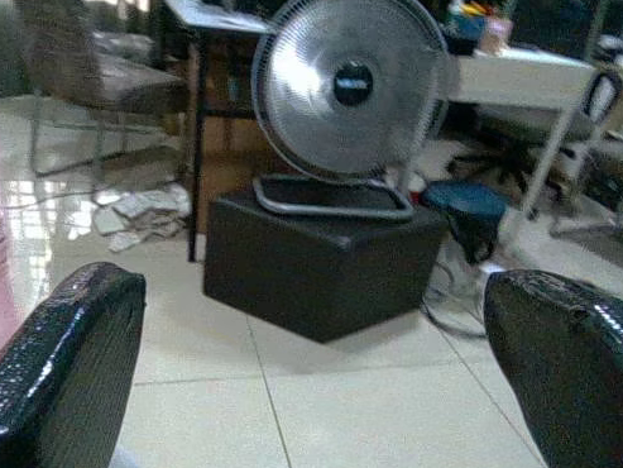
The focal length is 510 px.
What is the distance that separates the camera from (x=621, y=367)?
0.225ft

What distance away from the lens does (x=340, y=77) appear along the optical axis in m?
1.123

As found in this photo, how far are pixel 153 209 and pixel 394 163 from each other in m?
0.738

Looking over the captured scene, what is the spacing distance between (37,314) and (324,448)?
1.013 m

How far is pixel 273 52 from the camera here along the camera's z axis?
1.122 m

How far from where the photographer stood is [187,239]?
5.103ft

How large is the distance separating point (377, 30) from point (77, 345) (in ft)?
3.825

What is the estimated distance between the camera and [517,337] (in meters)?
0.093

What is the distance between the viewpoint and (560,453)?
8.4 cm

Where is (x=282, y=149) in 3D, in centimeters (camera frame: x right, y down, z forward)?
(-6.7, -19.0, 117.6)

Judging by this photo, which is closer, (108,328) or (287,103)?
(108,328)

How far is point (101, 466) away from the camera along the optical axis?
80mm

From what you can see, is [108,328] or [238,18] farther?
[238,18]

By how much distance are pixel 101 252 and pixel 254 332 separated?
547 millimetres

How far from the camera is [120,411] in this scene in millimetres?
89

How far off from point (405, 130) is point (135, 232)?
850 millimetres

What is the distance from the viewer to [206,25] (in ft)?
3.881

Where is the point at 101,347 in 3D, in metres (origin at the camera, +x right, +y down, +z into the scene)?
(-0.031, 0.017, 0.075)

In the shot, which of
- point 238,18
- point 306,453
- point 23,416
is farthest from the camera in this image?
point 238,18

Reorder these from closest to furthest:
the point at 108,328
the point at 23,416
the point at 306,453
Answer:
the point at 23,416, the point at 108,328, the point at 306,453

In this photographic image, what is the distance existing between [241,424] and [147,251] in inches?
25.95

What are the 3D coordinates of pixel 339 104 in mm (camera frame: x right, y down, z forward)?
(60, -283, 1145)
